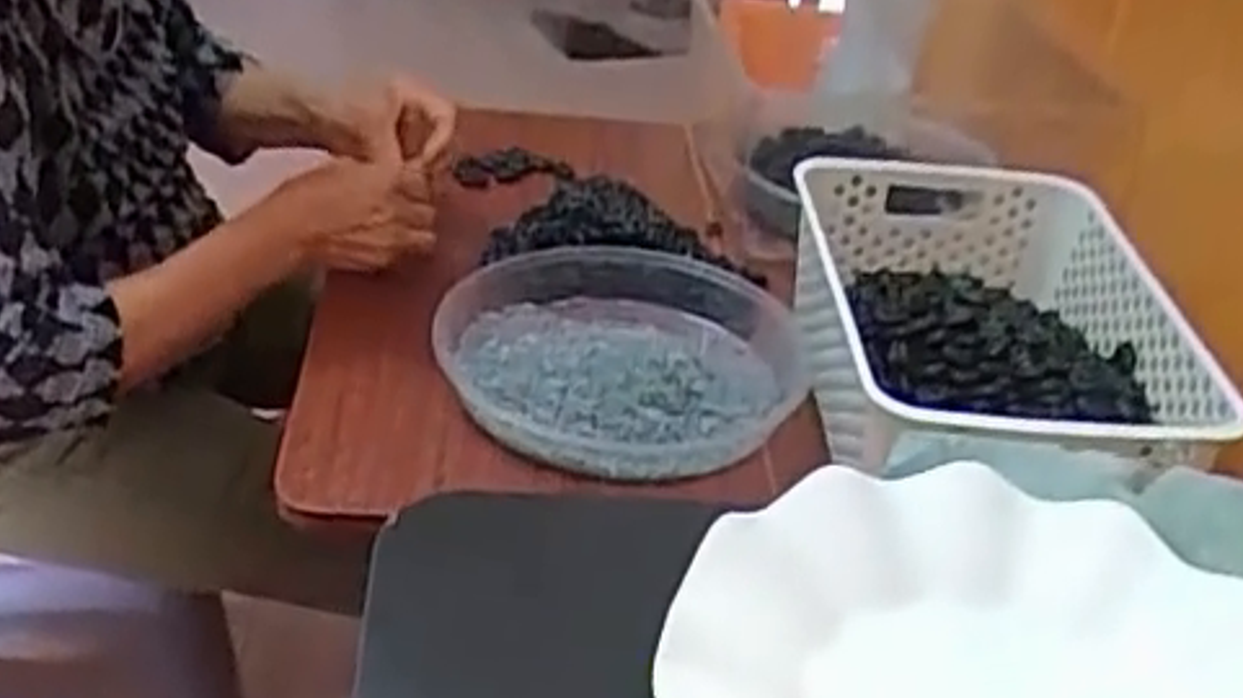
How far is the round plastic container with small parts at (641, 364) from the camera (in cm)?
94.3
